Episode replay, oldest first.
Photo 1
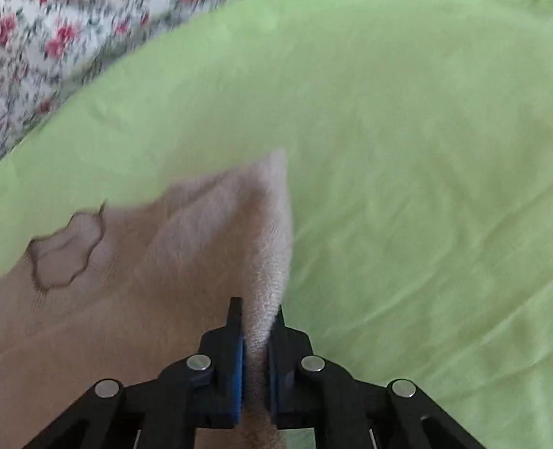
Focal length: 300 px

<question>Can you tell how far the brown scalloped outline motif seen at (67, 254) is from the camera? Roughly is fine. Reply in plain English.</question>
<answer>Estimated at 24 cm.</answer>
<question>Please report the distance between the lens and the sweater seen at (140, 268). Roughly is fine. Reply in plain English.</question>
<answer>Roughly 18 cm from the viewpoint.</answer>
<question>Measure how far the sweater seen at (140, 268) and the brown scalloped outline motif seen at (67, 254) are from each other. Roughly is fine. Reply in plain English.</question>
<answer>My estimate is 13 cm.</answer>
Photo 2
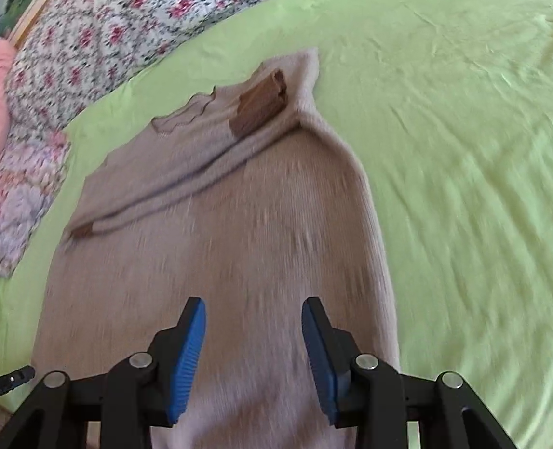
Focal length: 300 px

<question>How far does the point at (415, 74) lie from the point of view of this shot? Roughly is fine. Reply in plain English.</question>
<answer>About 24 cm from the camera.</answer>
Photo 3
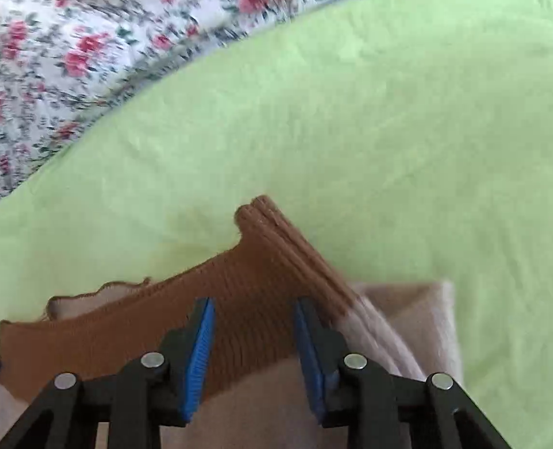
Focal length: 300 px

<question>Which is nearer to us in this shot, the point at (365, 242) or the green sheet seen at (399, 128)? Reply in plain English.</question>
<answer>The point at (365, 242) is the nearer one.</answer>
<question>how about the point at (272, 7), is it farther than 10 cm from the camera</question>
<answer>Yes</answer>
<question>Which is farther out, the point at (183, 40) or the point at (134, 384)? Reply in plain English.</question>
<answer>The point at (183, 40) is more distant.</answer>
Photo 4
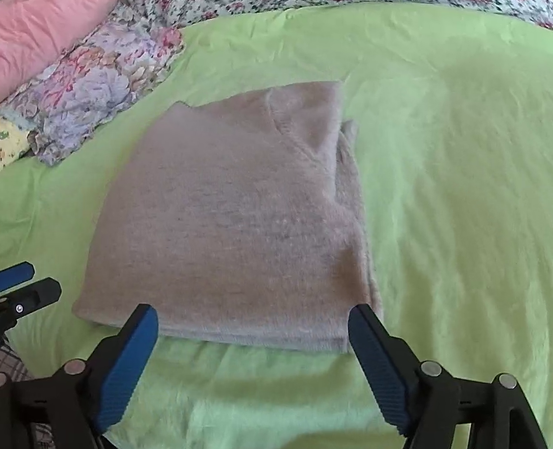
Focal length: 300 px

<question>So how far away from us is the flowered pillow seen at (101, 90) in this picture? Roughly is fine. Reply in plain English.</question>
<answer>Around 52 cm.</answer>
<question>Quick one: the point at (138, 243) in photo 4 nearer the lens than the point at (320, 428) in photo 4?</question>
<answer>No</answer>
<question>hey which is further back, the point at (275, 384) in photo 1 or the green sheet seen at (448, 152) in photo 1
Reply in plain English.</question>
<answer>That would be the green sheet seen at (448, 152) in photo 1.</answer>
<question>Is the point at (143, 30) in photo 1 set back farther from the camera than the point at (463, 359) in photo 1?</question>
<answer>Yes</answer>
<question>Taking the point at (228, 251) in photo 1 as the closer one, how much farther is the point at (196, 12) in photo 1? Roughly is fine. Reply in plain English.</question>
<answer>12 cm farther.</answer>
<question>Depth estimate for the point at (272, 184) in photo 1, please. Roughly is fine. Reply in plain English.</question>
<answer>I'd say 16 cm.</answer>
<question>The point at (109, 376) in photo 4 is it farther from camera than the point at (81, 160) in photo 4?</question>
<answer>No</answer>
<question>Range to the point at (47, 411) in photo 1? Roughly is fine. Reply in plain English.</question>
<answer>15 cm.</answer>
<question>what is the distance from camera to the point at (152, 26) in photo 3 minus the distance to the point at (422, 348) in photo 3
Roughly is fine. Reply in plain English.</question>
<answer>The point at (152, 26) in photo 3 is farther by 11 cm.</answer>
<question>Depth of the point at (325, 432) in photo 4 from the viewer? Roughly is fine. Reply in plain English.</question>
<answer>Roughly 14 cm from the viewpoint.</answer>
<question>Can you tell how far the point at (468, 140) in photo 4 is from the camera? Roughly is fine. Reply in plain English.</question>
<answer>Approximately 26 cm.</answer>
